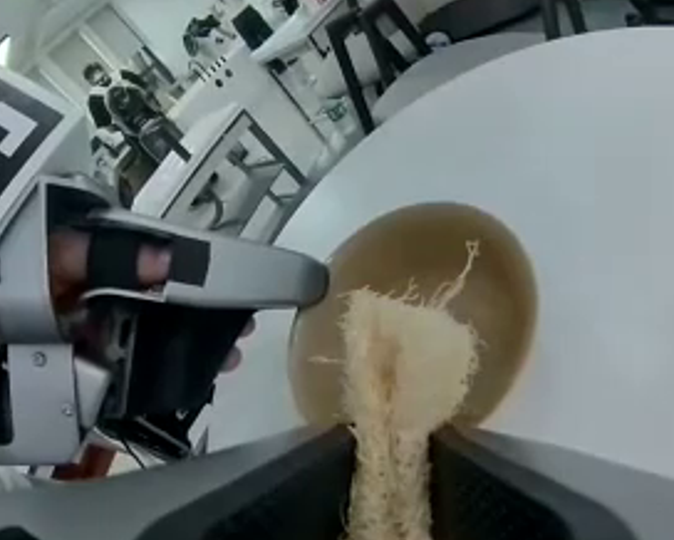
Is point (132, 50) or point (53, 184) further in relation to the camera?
point (132, 50)

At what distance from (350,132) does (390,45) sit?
3.154 ft

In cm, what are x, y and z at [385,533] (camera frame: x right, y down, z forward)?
(1.3, 8.4, 10.6)

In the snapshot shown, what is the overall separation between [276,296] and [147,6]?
6227 mm

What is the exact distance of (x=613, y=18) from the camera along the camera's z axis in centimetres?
114.5

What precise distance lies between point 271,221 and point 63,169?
5.790ft

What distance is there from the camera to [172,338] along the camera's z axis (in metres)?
0.186

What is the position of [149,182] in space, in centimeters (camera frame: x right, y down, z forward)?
(-85.0, -38.2, 161.0)

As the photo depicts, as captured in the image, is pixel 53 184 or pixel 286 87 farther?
pixel 286 87

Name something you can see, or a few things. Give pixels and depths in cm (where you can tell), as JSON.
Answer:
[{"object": "scrubber", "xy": [390, 417], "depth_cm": 10.5}, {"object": "bowl", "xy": [477, 268]}]

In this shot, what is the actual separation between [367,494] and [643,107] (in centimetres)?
26.6

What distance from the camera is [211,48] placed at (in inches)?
158.04

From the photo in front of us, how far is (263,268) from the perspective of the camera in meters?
0.167

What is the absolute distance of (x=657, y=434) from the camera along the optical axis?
0.362ft

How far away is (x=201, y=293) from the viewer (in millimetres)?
152

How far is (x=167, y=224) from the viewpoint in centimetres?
15.1

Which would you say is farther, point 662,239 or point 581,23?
point 581,23

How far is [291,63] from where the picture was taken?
6.783ft
